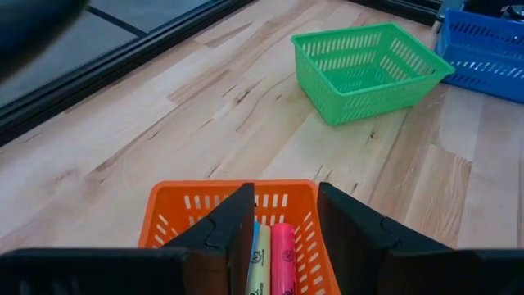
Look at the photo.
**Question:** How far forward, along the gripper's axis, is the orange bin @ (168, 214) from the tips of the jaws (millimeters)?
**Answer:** Still 61 millimeters.

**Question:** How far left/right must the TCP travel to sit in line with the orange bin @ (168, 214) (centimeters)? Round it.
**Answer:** It comes to 8 centimeters left.

